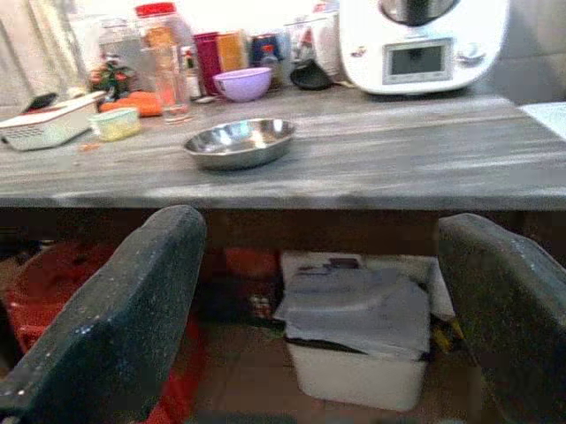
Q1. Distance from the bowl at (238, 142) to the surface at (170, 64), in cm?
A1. about 29.0 cm

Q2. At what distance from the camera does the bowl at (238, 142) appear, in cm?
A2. about 51.4 cm

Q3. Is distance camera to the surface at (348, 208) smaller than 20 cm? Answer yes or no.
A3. no

